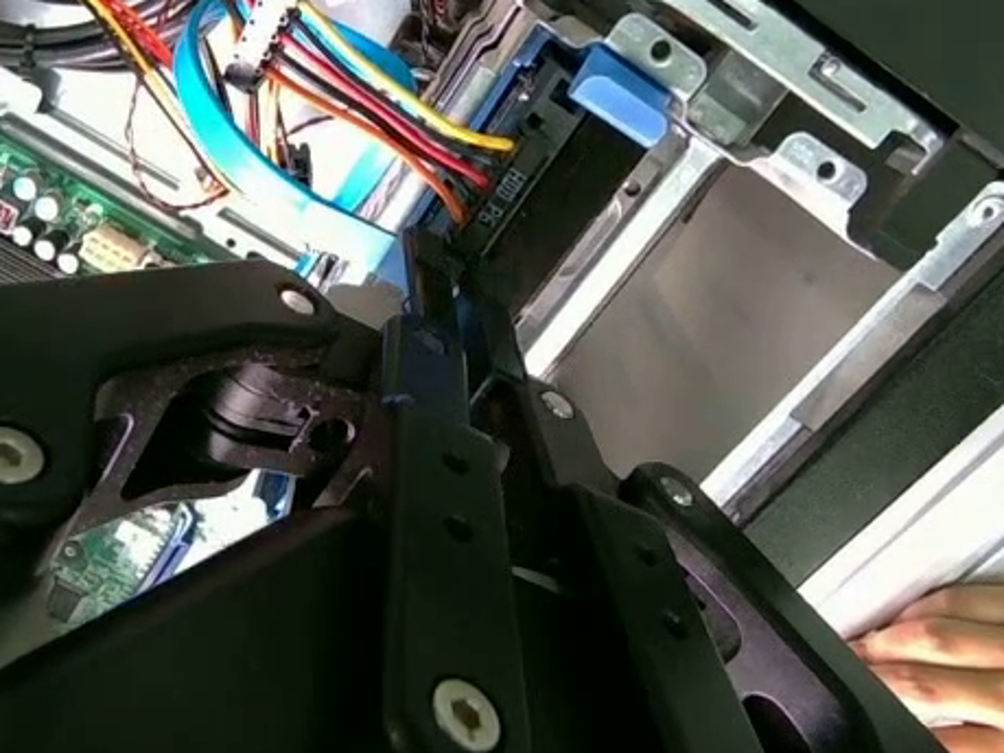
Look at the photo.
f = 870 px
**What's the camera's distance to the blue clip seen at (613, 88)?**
About 139 millimeters from the camera.

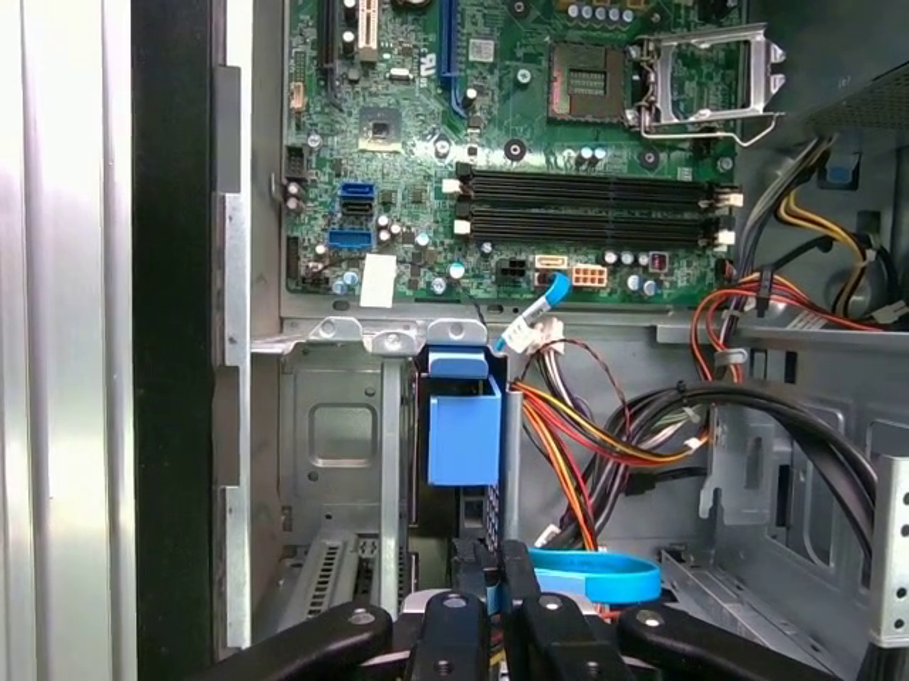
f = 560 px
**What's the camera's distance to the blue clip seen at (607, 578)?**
About 157 millimeters from the camera.

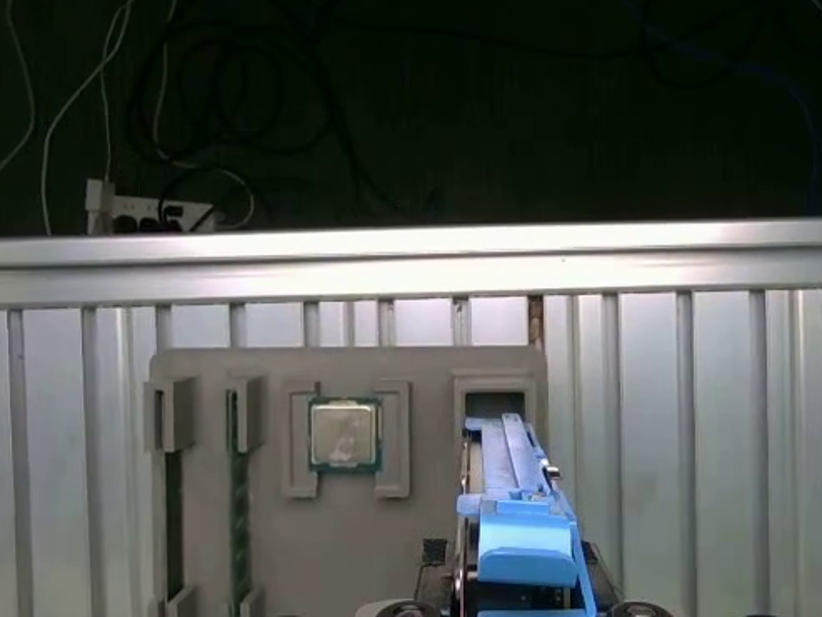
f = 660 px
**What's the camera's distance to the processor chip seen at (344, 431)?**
About 331 millimeters from the camera.

